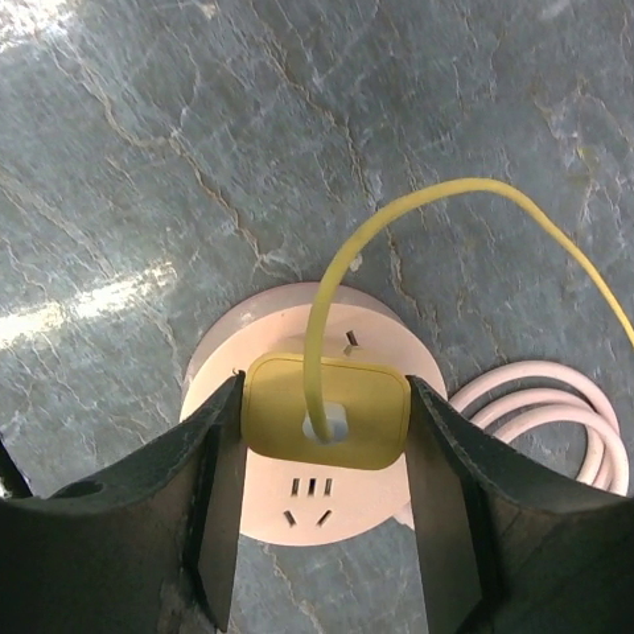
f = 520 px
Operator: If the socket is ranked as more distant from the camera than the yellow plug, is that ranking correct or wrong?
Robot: Correct.
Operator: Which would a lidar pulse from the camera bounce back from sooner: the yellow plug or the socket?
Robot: The yellow plug.
